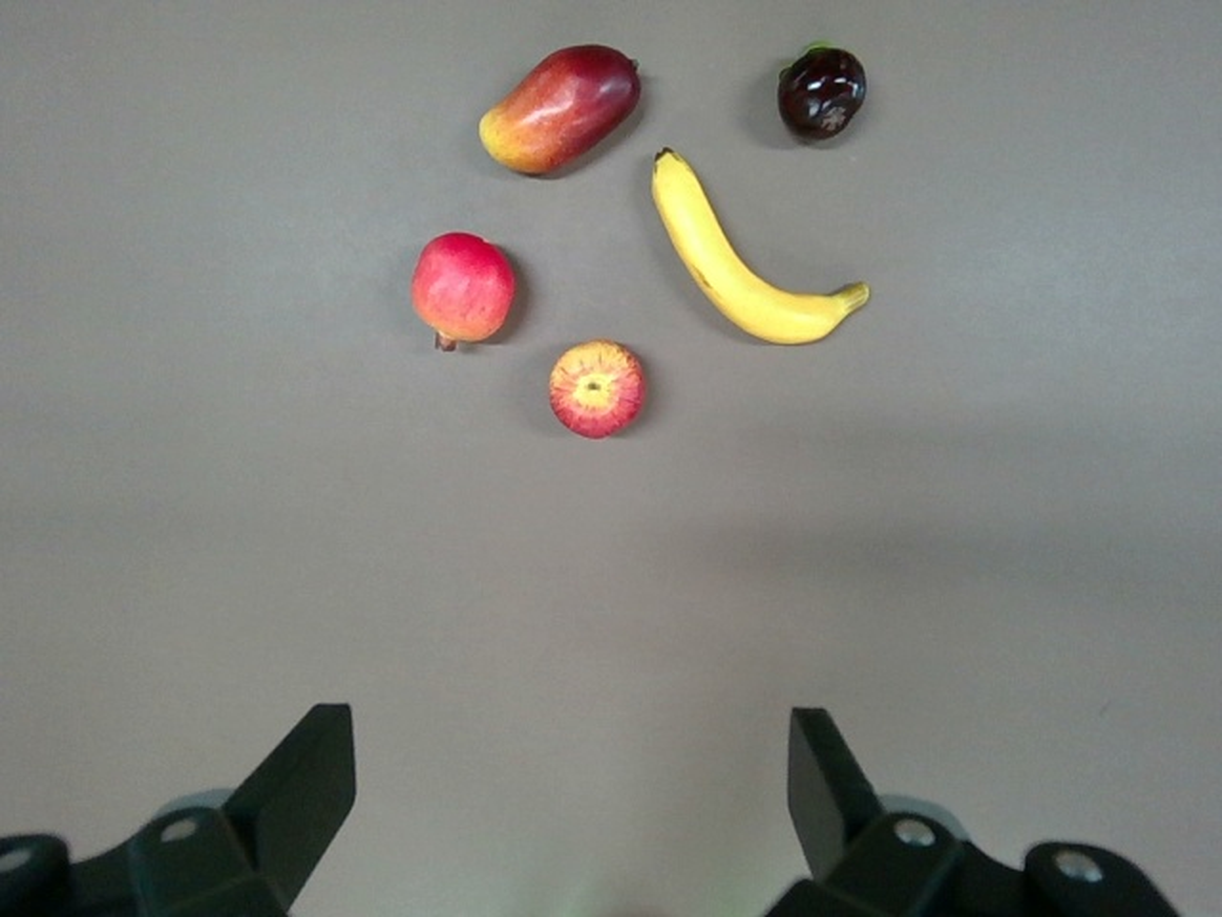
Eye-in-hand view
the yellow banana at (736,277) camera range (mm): 549
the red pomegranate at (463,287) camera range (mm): 529
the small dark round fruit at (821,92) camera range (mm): 510
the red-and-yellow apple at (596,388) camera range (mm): 540
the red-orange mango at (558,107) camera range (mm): 522
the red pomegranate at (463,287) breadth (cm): 8
